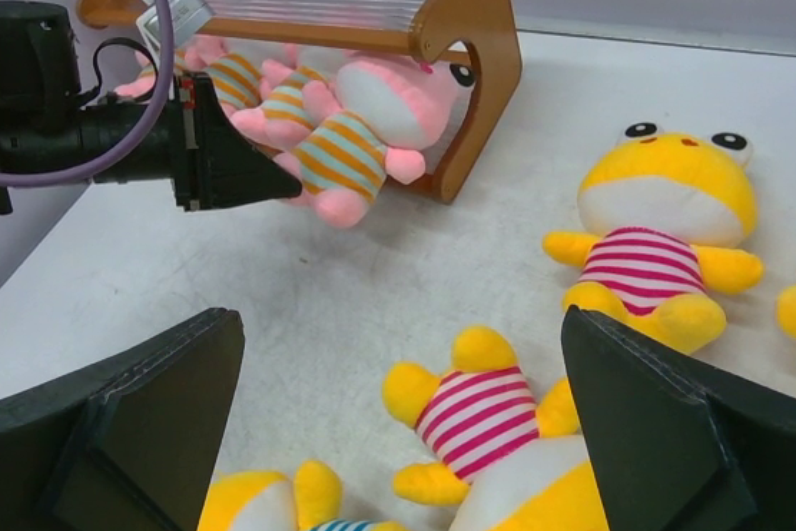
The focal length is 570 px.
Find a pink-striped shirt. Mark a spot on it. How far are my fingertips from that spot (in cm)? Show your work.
Where the fingertips would meet: at (391, 312), depth ≈ 14.9 cm
Pink-striped shirt: at (477, 421), depth ≈ 35.2 cm
Ahead = object depth - fingertip depth = 35.2 - 14.9 = 20.3 cm
Right of the fingertips ≈ 5.0 cm
Down from the fingertips ≈ 9.4 cm
Total distance = √(ahead² + right² + down²) = √(20.3² + 5.0² + 9.4²) = 22.9 cm
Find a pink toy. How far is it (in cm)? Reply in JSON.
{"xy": [387, 110], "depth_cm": 46.8}
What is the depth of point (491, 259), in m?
0.494
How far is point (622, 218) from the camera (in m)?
0.401
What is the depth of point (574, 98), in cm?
56.6
